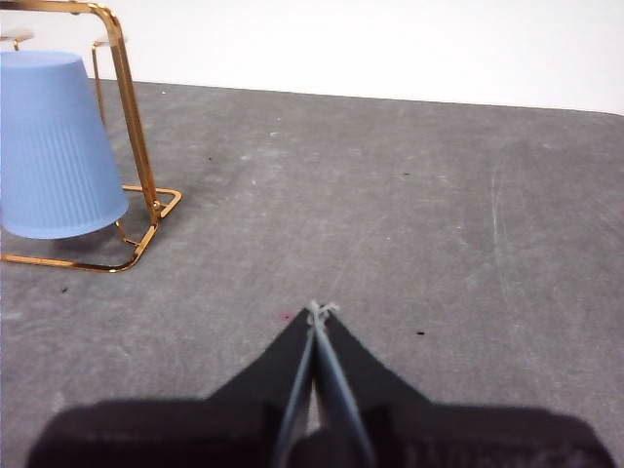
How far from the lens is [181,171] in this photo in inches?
18.61

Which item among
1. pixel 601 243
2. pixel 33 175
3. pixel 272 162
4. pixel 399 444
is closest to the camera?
pixel 399 444

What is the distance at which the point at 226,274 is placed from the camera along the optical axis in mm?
332

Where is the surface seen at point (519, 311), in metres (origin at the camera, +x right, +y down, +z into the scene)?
(0.140, 0.055, 0.309)

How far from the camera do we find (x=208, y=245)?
14.21 inches

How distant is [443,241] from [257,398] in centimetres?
32.4

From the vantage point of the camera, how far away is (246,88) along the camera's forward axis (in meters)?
0.734

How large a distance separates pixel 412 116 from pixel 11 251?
52.2cm

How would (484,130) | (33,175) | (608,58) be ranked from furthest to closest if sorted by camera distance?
1. (608,58)
2. (484,130)
3. (33,175)

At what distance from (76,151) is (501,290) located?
1.011 ft

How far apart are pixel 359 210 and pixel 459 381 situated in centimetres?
19.8

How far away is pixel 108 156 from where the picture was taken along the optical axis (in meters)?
0.307

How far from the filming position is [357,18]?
0.665 meters

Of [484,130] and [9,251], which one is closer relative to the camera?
[9,251]

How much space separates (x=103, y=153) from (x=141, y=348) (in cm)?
13.4

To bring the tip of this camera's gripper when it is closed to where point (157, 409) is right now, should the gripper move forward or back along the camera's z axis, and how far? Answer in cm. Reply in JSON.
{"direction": "back", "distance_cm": 7.8}

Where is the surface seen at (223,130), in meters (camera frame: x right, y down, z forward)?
(-0.126, -0.134, 0.576)

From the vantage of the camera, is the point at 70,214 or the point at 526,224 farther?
the point at 526,224

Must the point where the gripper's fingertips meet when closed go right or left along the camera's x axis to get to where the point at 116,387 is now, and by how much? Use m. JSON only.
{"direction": "left", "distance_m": 0.113}

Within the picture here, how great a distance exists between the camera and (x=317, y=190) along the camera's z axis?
0.448 meters

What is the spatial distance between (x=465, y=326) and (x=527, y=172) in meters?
0.282

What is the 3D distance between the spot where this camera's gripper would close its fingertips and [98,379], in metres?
0.180

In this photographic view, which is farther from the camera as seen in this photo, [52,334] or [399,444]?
[52,334]

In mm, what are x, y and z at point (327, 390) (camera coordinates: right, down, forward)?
(2, 37, 102)

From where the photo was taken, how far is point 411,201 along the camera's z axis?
436mm

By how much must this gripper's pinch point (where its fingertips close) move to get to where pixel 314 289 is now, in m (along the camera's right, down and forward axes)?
(-0.004, 0.016, 0.188)

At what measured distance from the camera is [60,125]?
26.9 centimetres
